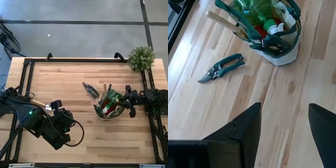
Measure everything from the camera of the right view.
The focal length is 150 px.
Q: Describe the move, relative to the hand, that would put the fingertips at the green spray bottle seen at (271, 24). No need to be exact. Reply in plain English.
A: To get to the green spray bottle seen at (271, 24): 10 millimetres left, 67 millimetres up and 240 millimetres forward.
